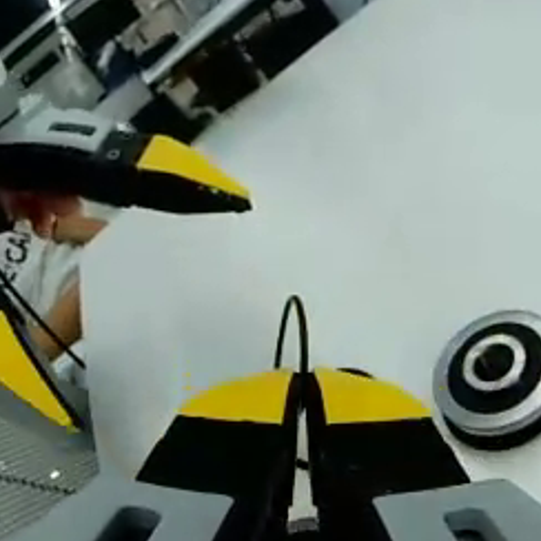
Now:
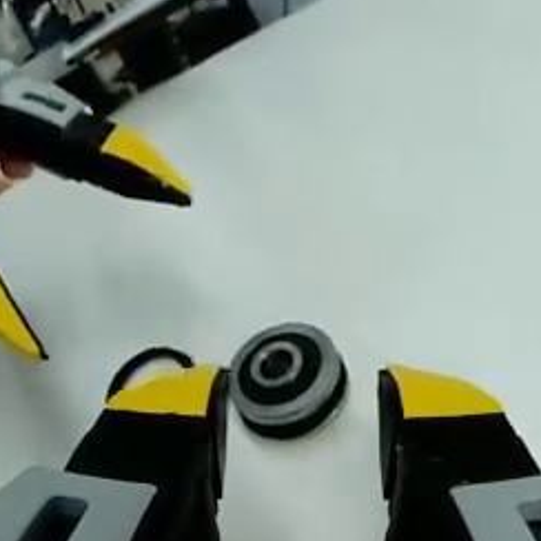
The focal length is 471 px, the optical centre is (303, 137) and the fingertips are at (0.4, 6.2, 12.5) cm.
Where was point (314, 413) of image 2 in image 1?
[539, 418]
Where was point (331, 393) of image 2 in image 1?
out of view
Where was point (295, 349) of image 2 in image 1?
[518, 345]
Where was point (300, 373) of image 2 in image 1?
[523, 374]
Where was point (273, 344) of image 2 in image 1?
[483, 341]
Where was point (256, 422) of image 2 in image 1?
[472, 434]
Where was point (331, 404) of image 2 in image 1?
out of view
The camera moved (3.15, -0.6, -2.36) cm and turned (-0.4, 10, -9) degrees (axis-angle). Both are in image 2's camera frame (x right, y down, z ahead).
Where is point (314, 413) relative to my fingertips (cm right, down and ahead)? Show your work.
In image 1: (539, 418)
Lens distortion: too large to triangulate
Depth ~ 13.9 cm
Right of the camera ~ 0.4 cm
Down from the camera ~ 9.3 cm
Offset = (right, down, depth) - fingertips = (0.4, 9.3, 13.9) - (0.4, 6.2, 12.5) = (0.0, 3.1, 1.4) cm
Would the fingertips close on that exact spot? no
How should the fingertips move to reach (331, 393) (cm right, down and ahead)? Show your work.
In image 1: out of view, so can't triangulate
Depth ~ 14.1 cm
Right of the camera ~ 1.0 cm
Down from the camera ~ 8.6 cm
Offset = (right, down, depth) - fingertips = (1.0, 8.6, 14.1) - (0.4, 6.2, 12.5) = (0.6, 2.4, 1.6) cm
Would the fingertips close on that exact spot? no
